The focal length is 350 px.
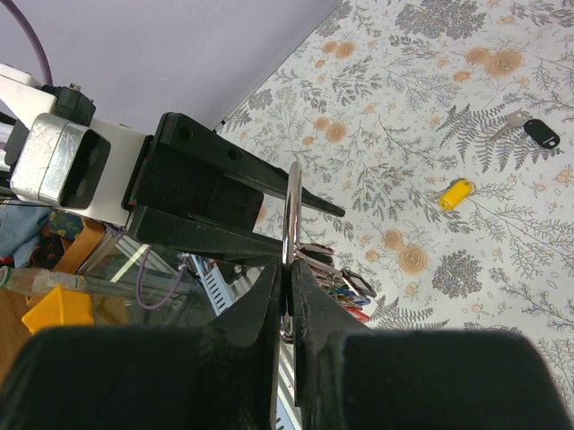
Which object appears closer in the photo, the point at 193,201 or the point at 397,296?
the point at 193,201

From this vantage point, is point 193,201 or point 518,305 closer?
point 193,201

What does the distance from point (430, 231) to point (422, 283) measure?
0.07 m

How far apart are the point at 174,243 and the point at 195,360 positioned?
0.18 m

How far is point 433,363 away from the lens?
32 mm

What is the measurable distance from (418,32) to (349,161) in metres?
0.26

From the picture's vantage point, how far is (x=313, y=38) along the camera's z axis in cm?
72.3

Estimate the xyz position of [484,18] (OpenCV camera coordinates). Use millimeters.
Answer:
(302, -312, 538)

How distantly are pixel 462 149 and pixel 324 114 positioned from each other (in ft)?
0.83

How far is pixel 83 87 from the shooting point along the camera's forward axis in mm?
660

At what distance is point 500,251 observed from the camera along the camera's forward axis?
426 millimetres

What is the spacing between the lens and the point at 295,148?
65.0 cm

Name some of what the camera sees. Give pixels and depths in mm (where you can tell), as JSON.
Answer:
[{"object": "black-headed key", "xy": [541, 133], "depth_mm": 442}, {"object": "keyring", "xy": [291, 206]}, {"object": "yellow key", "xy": [456, 193], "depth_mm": 470}]

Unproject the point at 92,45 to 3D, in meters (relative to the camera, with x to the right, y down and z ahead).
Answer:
(-0.353, -0.311, 0.621)

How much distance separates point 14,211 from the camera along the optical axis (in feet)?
2.96

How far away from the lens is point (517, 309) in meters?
0.40

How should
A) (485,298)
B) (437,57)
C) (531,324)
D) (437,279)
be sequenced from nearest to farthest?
(531,324) < (485,298) < (437,279) < (437,57)

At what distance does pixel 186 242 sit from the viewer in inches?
8.22
